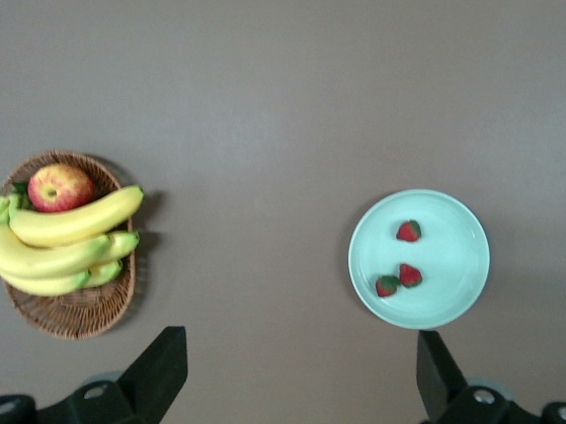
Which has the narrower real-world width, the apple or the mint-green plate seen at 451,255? The apple
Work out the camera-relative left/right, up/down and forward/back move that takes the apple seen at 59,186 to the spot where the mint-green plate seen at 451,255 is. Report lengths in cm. Right by 54.0 centimeters; down by 9.8 centimeters; forward by 5.0 centimeters
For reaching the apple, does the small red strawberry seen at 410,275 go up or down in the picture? Up
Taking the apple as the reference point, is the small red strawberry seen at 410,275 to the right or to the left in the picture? Right
